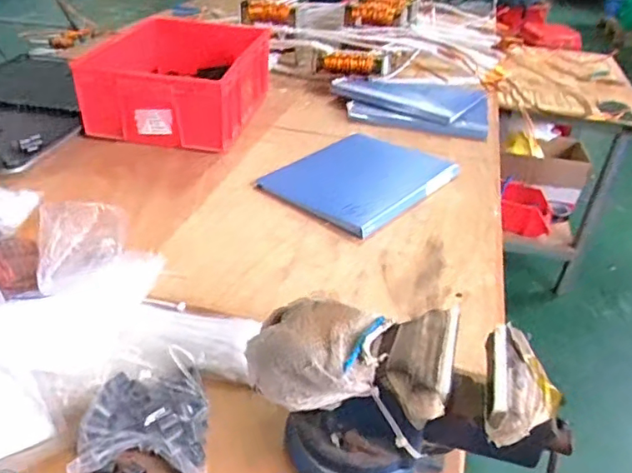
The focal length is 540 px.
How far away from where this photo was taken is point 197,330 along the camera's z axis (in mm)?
648

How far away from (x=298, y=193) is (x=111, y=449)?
0.57 m

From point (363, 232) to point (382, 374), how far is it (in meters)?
0.39

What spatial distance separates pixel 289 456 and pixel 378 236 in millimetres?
398

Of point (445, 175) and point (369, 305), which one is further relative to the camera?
point (445, 175)

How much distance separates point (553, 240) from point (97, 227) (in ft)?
5.18

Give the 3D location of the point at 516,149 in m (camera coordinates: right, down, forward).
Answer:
(0.804, -0.350, 2.154)

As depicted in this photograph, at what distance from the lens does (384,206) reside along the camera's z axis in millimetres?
897

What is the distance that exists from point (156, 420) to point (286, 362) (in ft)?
0.55

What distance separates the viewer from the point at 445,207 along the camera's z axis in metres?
0.94

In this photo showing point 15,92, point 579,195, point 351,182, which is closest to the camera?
point 351,182

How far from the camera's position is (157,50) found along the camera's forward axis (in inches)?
50.85

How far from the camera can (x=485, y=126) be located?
132.1cm

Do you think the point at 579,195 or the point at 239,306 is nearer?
the point at 239,306

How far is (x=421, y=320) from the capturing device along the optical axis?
0.49 metres

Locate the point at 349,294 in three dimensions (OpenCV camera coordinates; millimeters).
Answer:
(46, 79, 728)

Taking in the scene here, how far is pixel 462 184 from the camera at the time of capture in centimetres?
102.1

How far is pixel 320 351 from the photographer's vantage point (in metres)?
0.47

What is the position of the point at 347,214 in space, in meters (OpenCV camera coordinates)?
(0.051, -0.036, 0.880)

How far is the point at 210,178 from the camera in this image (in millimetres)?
963

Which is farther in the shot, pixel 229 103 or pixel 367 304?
pixel 229 103

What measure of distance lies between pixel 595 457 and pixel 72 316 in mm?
1168

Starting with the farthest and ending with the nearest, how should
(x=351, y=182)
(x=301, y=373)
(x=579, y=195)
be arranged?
(x=579, y=195)
(x=351, y=182)
(x=301, y=373)
